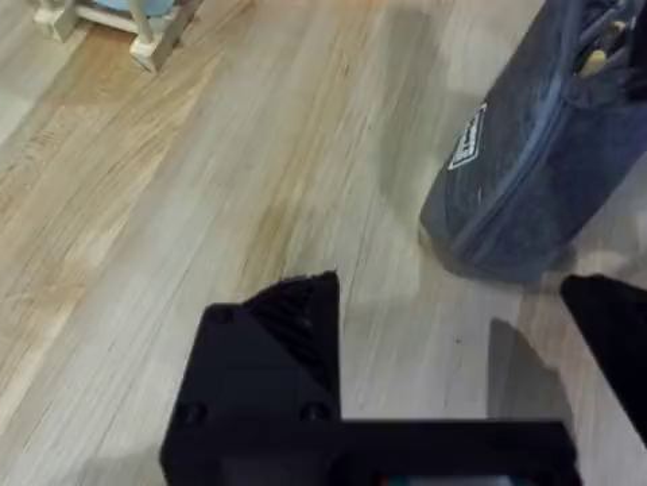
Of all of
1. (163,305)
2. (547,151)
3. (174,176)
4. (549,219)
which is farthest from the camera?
(174,176)

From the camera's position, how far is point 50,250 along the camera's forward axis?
275 mm

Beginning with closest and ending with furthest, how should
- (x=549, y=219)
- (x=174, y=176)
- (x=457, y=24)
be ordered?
(x=549, y=219) < (x=174, y=176) < (x=457, y=24)

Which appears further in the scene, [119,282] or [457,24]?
[457,24]

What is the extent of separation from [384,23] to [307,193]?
152mm

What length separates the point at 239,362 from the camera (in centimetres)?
11.9

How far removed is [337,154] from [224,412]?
0.226 metres

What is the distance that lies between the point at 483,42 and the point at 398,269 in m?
0.191

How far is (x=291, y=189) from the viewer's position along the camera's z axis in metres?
0.298

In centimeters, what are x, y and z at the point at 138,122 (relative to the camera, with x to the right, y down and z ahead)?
(-11.5, -7.5, 31.2)

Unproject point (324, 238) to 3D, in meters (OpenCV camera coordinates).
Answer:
(0.001, -0.003, 0.286)

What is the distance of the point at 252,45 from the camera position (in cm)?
34.2

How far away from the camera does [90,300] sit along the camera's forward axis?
26.5cm

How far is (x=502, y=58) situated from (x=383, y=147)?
120 millimetres

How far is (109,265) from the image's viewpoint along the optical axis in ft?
0.896

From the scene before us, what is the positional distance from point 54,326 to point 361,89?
0.232 metres

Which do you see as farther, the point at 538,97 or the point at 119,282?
the point at 119,282

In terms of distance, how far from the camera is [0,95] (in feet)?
1.034

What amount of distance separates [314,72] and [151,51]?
4.12 inches

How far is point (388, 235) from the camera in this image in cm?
28.8

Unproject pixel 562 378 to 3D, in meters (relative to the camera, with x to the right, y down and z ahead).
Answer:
(0.129, 0.073, 0.259)

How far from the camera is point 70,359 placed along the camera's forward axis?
252 millimetres

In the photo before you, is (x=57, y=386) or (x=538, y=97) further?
(x=57, y=386)
